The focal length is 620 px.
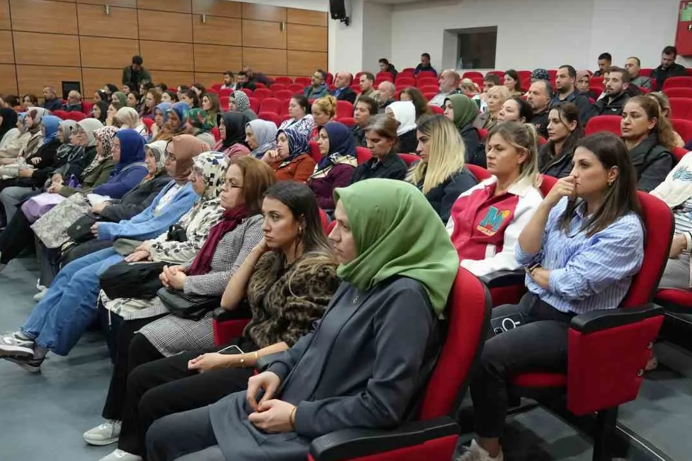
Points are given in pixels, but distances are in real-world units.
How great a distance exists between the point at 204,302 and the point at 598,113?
13.2 feet

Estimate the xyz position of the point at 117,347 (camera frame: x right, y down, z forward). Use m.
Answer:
(-0.80, 0.42, 2.22)

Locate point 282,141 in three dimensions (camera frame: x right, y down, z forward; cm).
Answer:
(-34, -49, 349)

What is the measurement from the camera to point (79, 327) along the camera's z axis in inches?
105

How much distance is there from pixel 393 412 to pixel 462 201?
148 cm

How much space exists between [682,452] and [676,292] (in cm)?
62

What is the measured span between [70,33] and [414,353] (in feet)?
41.2

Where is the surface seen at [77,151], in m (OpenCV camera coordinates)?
(-1.96, -0.57, 4.73)

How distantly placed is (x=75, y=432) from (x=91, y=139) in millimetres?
2971

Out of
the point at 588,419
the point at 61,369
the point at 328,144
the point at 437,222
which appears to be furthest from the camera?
the point at 328,144

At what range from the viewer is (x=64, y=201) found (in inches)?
141

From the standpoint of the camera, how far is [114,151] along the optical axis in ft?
13.3

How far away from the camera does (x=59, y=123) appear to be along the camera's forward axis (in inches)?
220

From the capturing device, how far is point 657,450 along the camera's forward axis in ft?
5.87

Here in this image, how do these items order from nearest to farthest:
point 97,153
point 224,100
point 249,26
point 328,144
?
point 328,144 < point 97,153 < point 224,100 < point 249,26

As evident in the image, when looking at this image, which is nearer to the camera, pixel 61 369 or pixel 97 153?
pixel 61 369

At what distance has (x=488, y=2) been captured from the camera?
35.9 ft

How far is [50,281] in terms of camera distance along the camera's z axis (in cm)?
369

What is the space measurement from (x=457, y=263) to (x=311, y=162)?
2339 mm

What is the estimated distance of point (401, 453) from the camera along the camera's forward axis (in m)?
1.12

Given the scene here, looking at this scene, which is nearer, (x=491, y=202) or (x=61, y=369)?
(x=491, y=202)

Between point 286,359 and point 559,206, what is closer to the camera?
point 286,359

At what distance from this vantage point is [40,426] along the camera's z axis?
232cm
